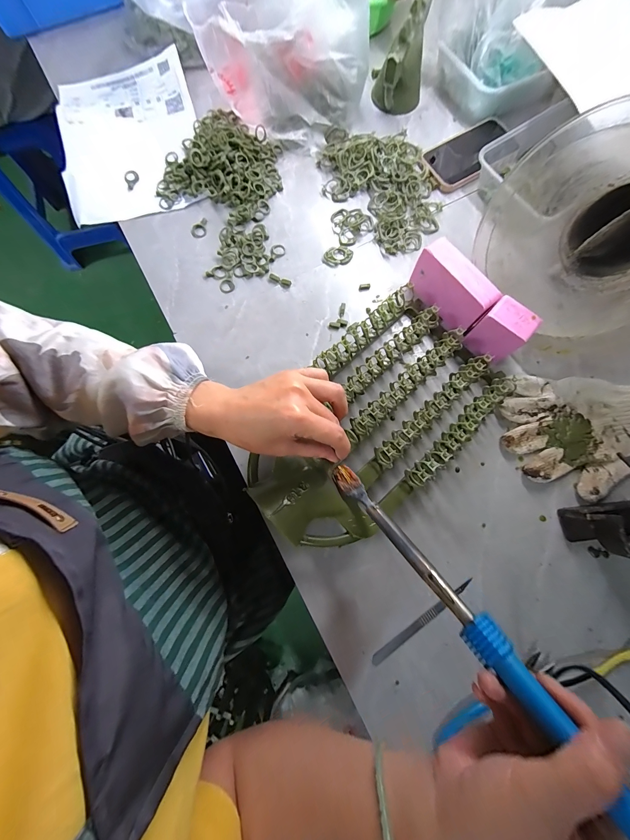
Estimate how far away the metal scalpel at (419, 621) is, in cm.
34.3
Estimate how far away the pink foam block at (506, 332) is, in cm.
38.2
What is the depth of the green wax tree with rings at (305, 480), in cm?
35.8
